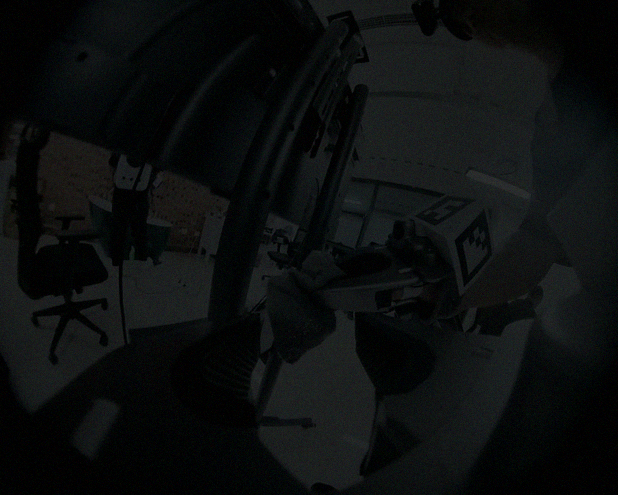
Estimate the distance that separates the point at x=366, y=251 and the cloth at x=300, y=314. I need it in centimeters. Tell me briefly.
I'd say 10.8 cm.
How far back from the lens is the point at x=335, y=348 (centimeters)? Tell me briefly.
I'd say 127.2 cm.
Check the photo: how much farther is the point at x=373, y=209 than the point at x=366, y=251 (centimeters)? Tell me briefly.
The point at x=373, y=209 is 293.7 cm farther back.
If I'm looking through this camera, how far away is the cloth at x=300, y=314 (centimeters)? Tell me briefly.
The camera is 12.9 cm from the cloth at x=300, y=314.
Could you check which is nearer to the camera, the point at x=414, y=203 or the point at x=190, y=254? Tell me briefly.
The point at x=190, y=254 is closest.
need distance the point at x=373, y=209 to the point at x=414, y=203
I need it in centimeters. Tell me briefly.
Looks like 95.2 cm.
